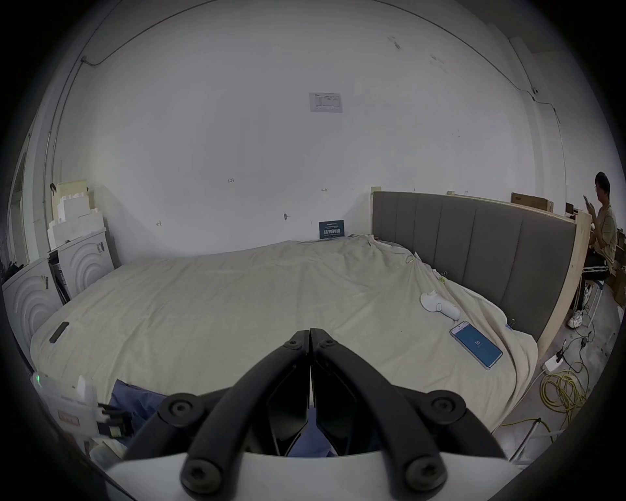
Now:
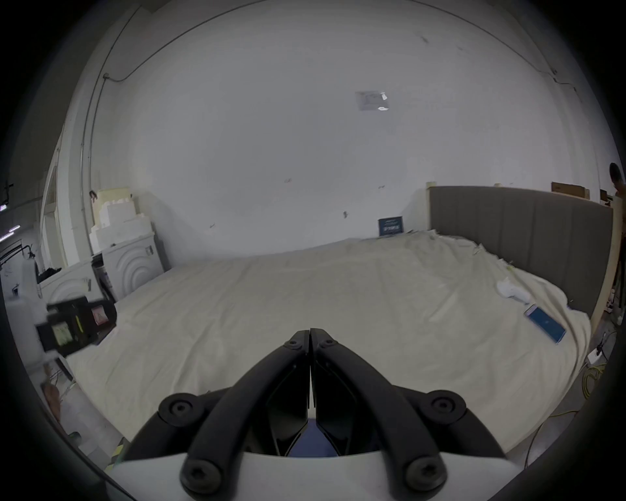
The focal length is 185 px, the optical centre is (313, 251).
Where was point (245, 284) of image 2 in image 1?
[179, 285]
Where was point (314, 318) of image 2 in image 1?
[229, 321]
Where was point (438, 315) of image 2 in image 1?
[345, 327]
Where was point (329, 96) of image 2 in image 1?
[281, 97]
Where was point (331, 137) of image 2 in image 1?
[277, 138]
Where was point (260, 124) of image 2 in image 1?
[211, 122]
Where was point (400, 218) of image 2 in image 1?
[342, 222]
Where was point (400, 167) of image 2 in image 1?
[345, 171]
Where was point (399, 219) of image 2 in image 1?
[340, 222]
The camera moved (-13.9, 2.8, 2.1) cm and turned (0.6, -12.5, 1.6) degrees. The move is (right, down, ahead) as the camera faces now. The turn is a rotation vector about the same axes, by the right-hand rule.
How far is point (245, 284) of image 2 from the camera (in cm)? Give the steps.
Match in image 1: (179, 285)
Lens distortion: too large to triangulate
Depth ≈ 77.7 cm
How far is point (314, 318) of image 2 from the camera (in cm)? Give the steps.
Match in image 1: (229, 321)
Lens distortion: too large to triangulate
Depth ≈ 49.4 cm
